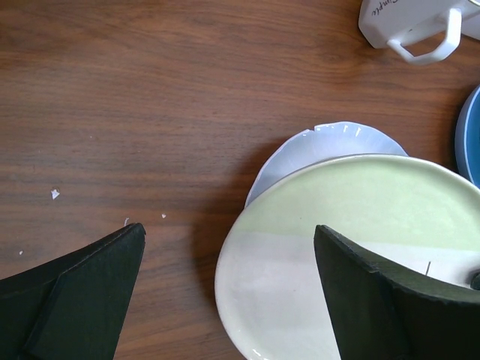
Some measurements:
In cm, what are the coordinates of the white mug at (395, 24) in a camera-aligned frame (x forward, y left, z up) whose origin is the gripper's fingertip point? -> (13.8, -15.8, 18.1)
